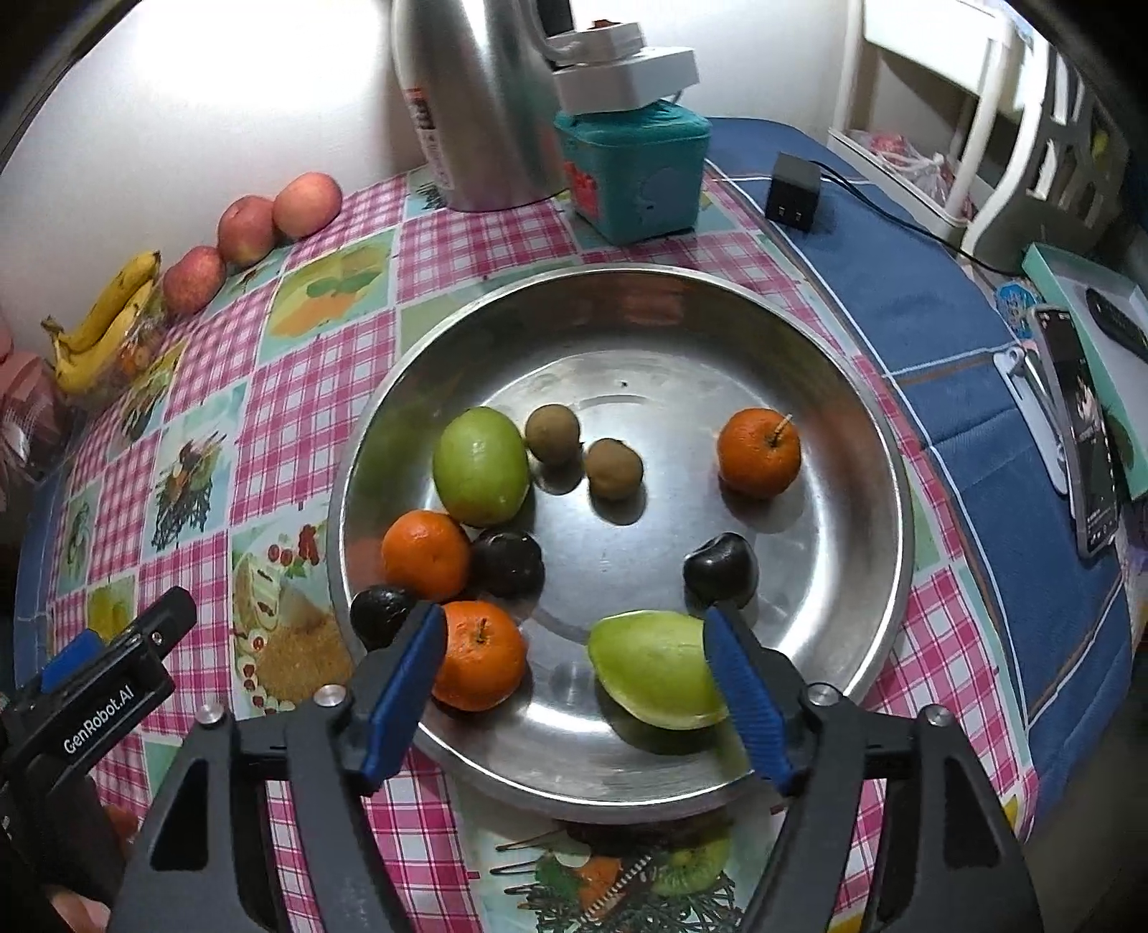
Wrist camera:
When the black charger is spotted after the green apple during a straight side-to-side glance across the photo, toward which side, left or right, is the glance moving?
Right
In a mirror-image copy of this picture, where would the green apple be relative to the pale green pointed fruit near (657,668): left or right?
Right
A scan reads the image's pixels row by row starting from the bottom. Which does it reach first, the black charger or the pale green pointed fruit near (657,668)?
The pale green pointed fruit
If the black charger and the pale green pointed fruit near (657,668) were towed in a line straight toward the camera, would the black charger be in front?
No
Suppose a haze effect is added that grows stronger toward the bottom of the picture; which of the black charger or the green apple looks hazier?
The green apple
